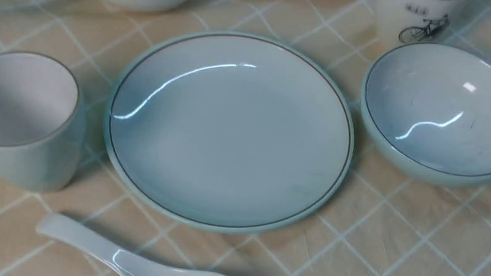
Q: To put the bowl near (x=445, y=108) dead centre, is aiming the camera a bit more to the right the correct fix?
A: Yes.
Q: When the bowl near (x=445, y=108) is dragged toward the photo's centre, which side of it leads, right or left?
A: Left.
